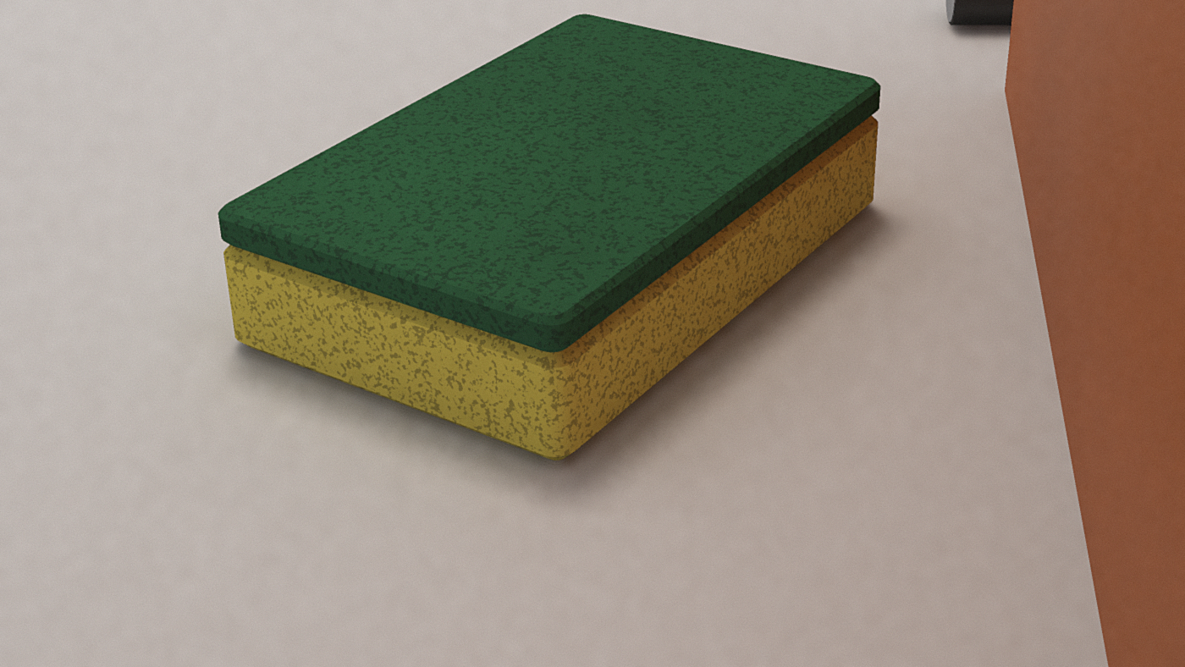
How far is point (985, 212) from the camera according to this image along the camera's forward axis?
1.091 feet

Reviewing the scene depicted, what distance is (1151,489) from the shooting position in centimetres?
20.3

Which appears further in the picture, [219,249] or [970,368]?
[219,249]

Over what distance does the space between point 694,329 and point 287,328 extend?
0.06 meters

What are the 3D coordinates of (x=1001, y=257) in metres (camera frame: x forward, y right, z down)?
(0.318, 0.072, -0.013)

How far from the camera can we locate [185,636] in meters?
0.23

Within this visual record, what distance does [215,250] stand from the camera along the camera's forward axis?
0.33 m

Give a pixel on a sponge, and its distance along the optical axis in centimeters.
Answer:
[551, 226], 27.6 centimeters

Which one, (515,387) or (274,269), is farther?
(274,269)

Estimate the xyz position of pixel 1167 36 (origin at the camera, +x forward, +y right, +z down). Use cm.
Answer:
(20.6, 6.5, -3.4)

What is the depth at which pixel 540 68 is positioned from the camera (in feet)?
1.08

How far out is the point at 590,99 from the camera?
1.043 ft

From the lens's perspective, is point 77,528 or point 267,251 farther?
point 267,251

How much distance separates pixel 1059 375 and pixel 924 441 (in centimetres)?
2.7

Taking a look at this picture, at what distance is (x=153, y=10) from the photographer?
43.2cm

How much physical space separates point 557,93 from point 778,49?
98 millimetres

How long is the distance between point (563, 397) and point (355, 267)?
38mm

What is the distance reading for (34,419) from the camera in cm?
27.9
